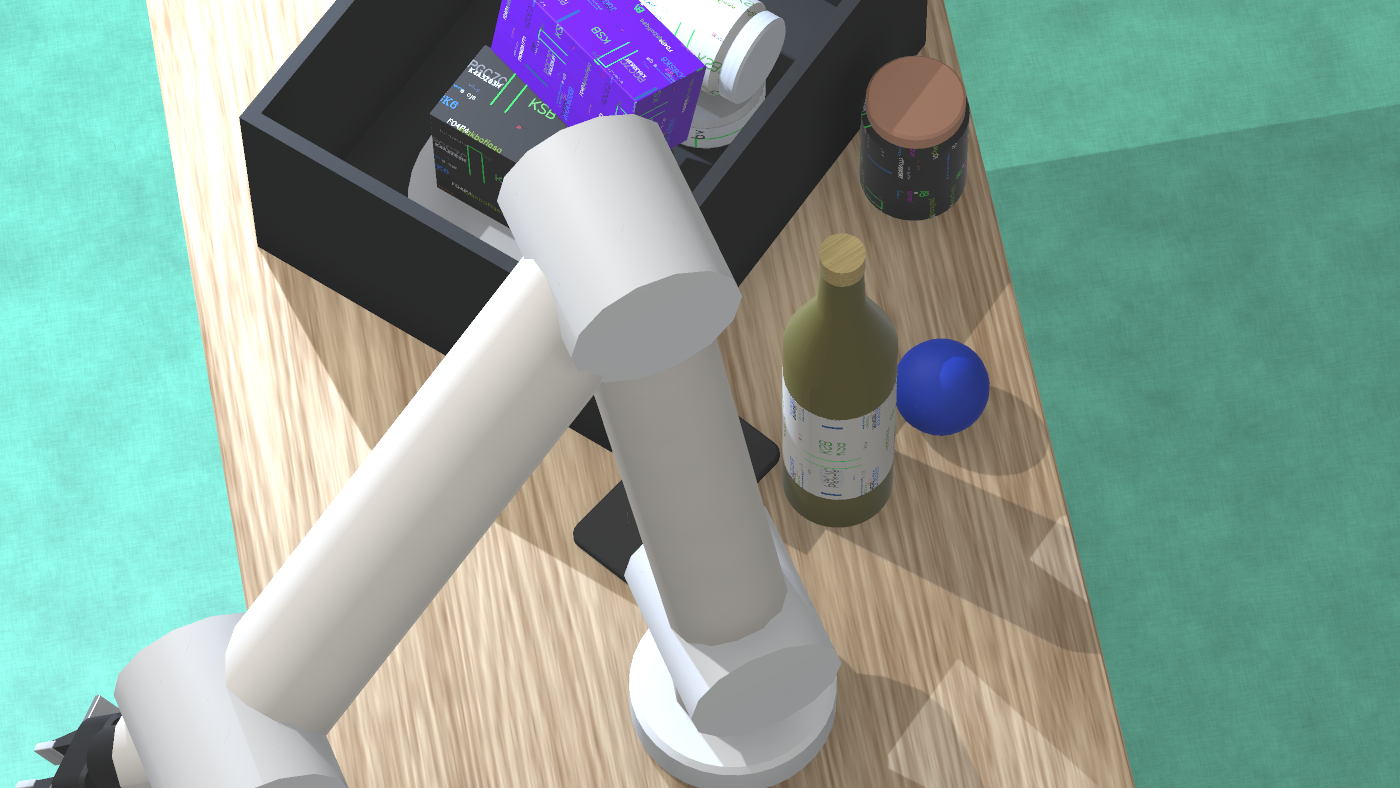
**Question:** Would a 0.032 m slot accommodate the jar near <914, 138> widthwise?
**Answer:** No.

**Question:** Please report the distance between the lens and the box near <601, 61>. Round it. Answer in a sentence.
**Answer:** In this image, the depth of the box near <601, 61> is roughly 4.0 m.

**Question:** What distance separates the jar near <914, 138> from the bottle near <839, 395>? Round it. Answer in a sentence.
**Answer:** The direct distance between the jar near <914, 138> and the bottle near <839, 395> works out to 0.3 m.

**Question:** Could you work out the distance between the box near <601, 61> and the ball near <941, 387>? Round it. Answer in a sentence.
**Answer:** The estimated distance from the ball near <941, 387> to the box near <601, 61> is 0.3 m.

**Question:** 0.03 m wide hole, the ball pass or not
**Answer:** No.

